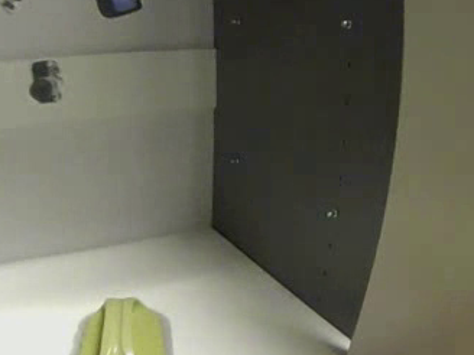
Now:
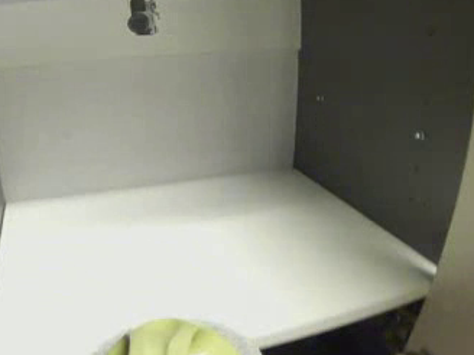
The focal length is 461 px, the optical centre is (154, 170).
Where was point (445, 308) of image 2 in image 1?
out of view
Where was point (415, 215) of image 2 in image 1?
[329, 288]
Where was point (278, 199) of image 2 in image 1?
[192, 267]
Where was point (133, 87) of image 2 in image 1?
[39, 155]
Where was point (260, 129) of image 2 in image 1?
[174, 192]
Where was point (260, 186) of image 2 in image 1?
[176, 252]
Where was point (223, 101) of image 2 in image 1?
[133, 164]
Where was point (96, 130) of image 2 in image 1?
[3, 200]
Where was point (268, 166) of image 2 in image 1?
[184, 228]
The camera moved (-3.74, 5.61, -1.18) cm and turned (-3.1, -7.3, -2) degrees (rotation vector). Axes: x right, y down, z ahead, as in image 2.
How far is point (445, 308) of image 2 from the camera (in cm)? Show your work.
Match in image 1: out of view, so can't triangulate
Depth ≈ 29.7 cm
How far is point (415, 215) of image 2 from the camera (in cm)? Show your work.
Match in image 1: (329, 288)
Lens distortion: too large to triangulate
Depth ≈ 36.2 cm
